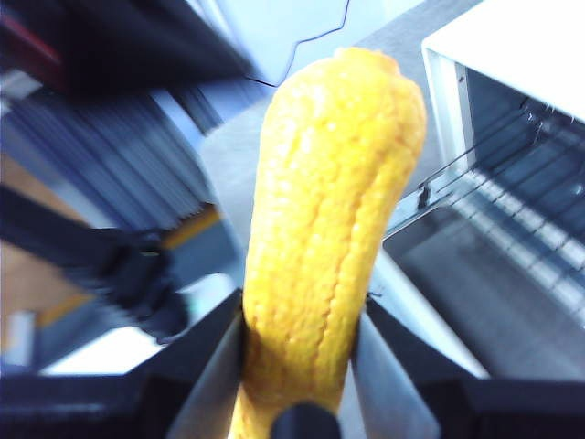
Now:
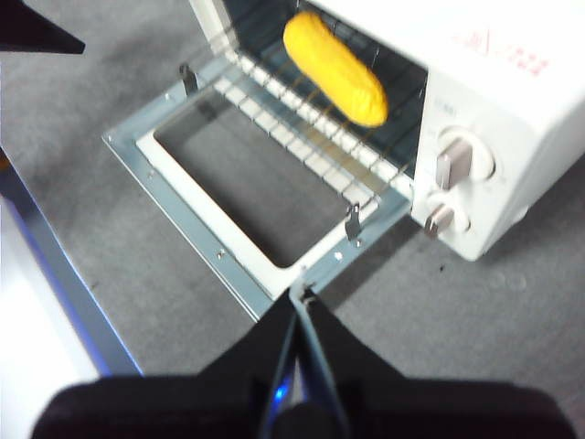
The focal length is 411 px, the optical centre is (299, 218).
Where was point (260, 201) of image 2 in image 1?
[496, 328]
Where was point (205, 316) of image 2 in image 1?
out of view
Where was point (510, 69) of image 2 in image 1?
out of view
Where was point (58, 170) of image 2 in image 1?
hidden
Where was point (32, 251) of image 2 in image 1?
hidden
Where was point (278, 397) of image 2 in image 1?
on the gripper
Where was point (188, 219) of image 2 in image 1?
hidden
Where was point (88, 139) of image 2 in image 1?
hidden
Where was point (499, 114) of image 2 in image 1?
out of view
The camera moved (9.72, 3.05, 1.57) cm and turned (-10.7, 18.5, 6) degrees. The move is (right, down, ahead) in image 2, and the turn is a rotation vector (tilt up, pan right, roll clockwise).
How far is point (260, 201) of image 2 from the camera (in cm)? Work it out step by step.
Match in image 1: (496, 328)
Lens distortion: small
Corrected for the turn = (496, 328) rotated by (10.7, -18.5, -6) degrees = (352, 230)
Parallax in x = 352 − 260 = 92 px
Pixels from centre = 352 − 299 = 53 px
Depth = (focal length × move right − pixels from centre × move ahead) ÷ parallax = (411 × 9.72 − 53 × 1.57) ÷ 92 = (3994.92 − 83.21) ÷ 92 = 3911.71 ÷ 92 = 42.5 cm
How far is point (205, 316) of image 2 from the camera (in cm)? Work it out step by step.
Match in image 1: out of view, so can't triangulate
Depth by eye ≈ 38.4 cm
